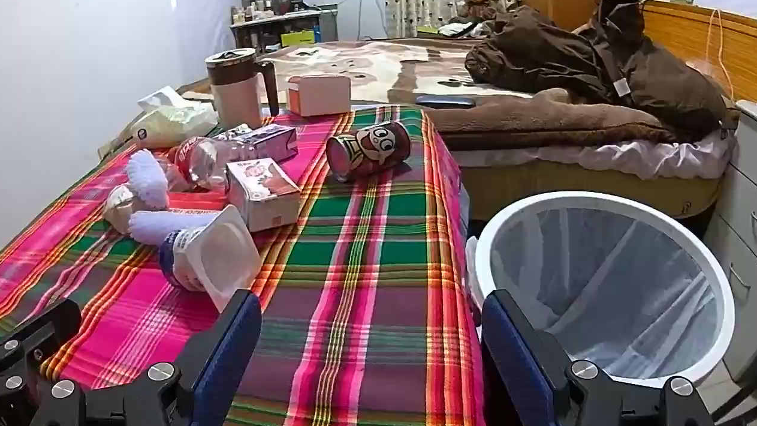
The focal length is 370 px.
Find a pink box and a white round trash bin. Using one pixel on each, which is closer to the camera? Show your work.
Pink box: pixel (311, 96), depth ≈ 57.6 cm
White round trash bin: pixel (601, 272), depth ≈ 34.3 cm
Comparison: 34.3 < 57.6
Closer: white round trash bin
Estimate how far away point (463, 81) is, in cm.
104.2
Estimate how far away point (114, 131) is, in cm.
141.0
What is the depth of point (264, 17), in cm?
236.0
